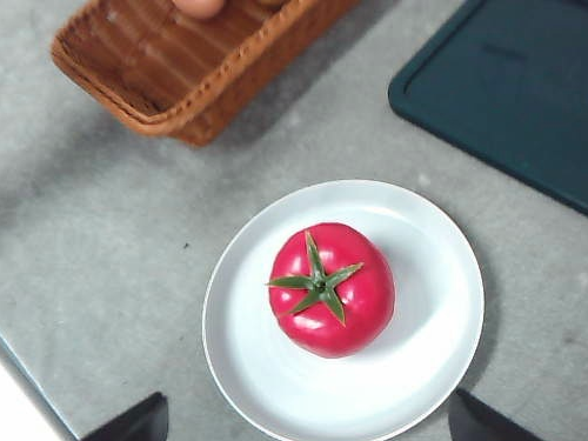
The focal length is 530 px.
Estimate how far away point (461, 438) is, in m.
0.112
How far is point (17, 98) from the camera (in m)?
0.552
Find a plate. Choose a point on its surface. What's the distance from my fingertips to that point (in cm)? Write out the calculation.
Where the fingertips would meet: pixel (312, 407), depth ≈ 12.3 cm
Plate: pixel (416, 366), depth ≈ 32.6 cm
Ahead = object depth - fingertip depth = 32.6 - 12.3 = 20.3 cm
Right of the fingertips ≈ 6.6 cm
Down from the fingertips ≈ 2.3 cm
Straight-line distance = √(ahead² + right² + down²) = √(20.3² + 6.6² + 2.3²) = 21.5 cm
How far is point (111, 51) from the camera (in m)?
0.498
